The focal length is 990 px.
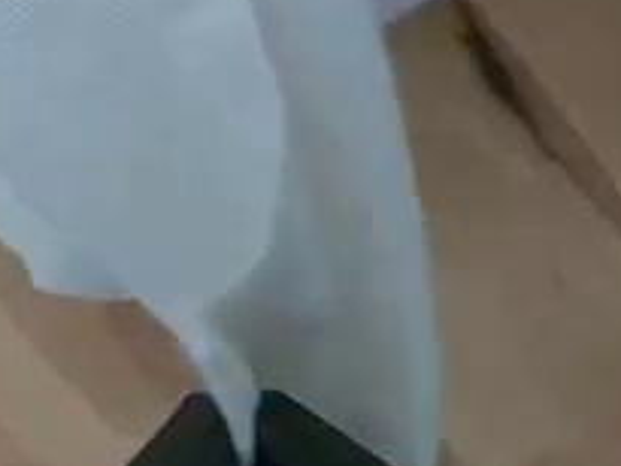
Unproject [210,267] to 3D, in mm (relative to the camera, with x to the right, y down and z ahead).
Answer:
(-13, 4, 125)

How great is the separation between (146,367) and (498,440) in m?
0.055

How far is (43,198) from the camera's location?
0.131 m

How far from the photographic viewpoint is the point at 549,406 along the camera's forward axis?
15.5 cm

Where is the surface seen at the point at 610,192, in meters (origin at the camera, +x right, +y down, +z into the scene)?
(0.039, -0.005, 0.142)

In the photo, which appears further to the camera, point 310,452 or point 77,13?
point 77,13

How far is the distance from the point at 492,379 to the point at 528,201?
2.9 cm

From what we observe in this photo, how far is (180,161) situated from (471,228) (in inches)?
1.73

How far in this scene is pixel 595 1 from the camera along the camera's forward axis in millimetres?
132

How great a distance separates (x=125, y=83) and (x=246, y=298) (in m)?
0.031

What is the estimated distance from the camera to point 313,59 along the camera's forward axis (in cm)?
12.6

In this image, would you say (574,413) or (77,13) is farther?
(574,413)

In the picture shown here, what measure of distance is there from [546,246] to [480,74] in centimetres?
2.7

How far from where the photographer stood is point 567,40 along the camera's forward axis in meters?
0.134

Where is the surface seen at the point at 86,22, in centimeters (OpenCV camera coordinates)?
(-2.8, -2.6, 12.1)

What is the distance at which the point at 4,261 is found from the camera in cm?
14.9

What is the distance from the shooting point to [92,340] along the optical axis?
0.505 feet

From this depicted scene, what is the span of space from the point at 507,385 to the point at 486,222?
0.088ft

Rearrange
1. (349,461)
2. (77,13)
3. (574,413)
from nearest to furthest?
(349,461) < (77,13) < (574,413)

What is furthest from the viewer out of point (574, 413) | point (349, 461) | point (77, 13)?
point (574, 413)

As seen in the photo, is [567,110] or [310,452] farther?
[567,110]

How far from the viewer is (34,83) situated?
12.4cm

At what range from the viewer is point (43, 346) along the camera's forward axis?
154 millimetres
